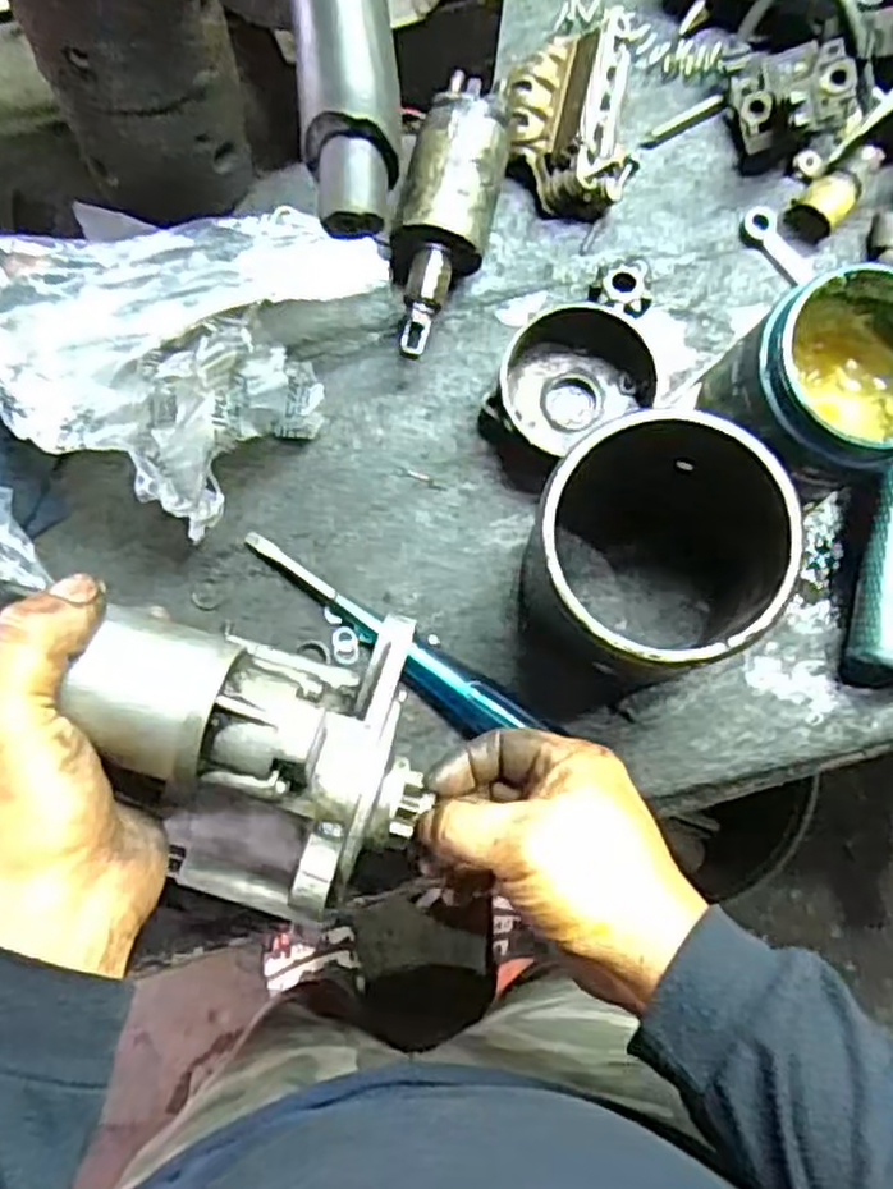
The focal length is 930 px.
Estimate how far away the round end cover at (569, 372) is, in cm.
49.3
